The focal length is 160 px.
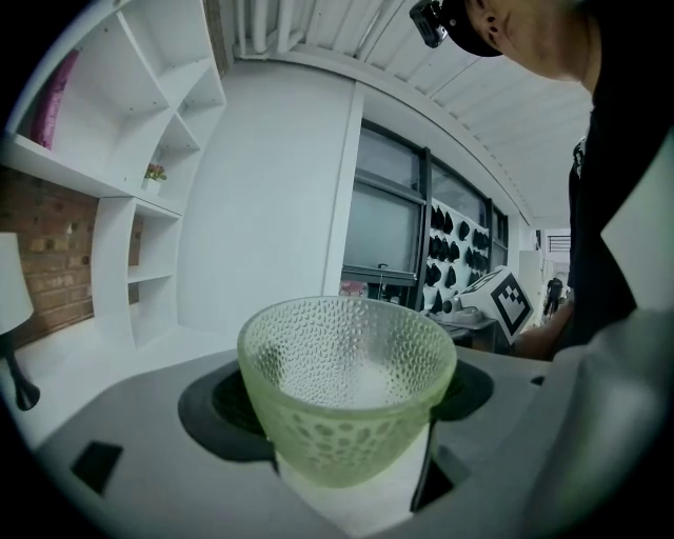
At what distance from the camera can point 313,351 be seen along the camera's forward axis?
0.311 ft

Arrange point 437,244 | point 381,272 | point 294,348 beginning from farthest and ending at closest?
point 437,244
point 381,272
point 294,348

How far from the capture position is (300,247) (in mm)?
854

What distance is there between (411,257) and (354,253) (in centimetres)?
61.9

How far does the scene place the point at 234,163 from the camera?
0.695 metres

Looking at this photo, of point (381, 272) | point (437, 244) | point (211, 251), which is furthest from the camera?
point (437, 244)

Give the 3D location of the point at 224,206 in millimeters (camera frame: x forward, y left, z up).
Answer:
(705, 603, 326)

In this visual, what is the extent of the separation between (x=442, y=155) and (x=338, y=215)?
67.48 inches

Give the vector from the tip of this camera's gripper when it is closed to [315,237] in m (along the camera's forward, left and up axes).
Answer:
(0.767, 0.140, 0.227)

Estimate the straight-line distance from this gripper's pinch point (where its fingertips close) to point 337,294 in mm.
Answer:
819

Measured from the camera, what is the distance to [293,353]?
3.57 inches

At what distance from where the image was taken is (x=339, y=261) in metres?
0.920

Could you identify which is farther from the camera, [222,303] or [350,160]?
[350,160]

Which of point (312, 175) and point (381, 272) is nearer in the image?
point (312, 175)

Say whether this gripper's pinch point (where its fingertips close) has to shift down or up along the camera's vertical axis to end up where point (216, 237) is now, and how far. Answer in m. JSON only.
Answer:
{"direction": "up", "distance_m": 0.215}

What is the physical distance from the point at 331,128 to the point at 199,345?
1.380 m

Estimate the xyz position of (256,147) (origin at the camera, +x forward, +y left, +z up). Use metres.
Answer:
(0.724, 0.475, 0.695)

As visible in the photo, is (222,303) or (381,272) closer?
(222,303)

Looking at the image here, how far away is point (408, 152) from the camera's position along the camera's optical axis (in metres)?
1.453

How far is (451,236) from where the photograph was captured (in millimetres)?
1700

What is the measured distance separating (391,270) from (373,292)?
0.282 metres

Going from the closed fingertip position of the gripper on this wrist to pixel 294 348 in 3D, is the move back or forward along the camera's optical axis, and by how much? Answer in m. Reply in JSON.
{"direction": "back", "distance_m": 0.019}

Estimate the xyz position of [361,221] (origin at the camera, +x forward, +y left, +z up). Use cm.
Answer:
(130.6, -19.3, 39.6)

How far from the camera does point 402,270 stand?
148.1 cm

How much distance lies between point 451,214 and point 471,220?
0.511 meters

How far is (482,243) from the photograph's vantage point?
1.925 metres

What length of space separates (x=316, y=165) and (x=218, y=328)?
1.091m
